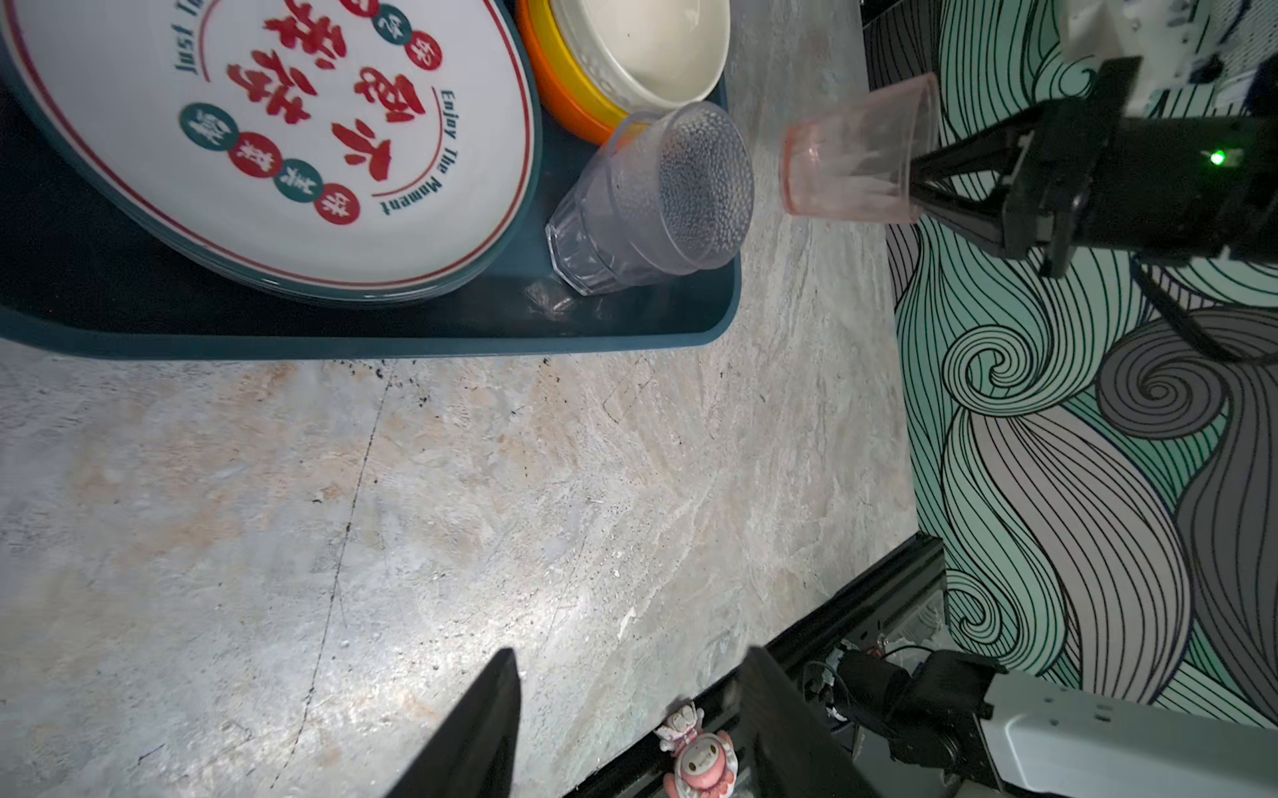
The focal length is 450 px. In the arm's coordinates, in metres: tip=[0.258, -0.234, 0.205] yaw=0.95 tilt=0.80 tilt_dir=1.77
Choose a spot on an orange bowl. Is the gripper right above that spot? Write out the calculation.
Orange bowl: pixel (570, 114)
Going straight down, the gripper lands at: (424, 535)
Offset right in the image ≈ 0.062 m
Offset up in the image ≈ 0.230 m
Image right, in the arm's axes = (cos(yaw), sin(yaw)) = (cos(0.95), sin(0.95)) = (0.582, 0.813)
Image up, in the arm's axes = (-sin(yaw), cos(yaw)) = (-0.813, 0.582)
Move = offset right · image right + offset up · image up = 0.062 · (0.582, 0.813) + 0.230 · (-0.813, 0.582) = (-0.151, 0.184) m
Goal = tip + move = (0.258, -0.234) + (-0.151, 0.184) = (0.107, -0.050) m
Distance to move = √((-0.151)² + 0.184²) = 0.238 m
Lined up (within 0.02 m)? 0.238 ≥ 0.02, so no
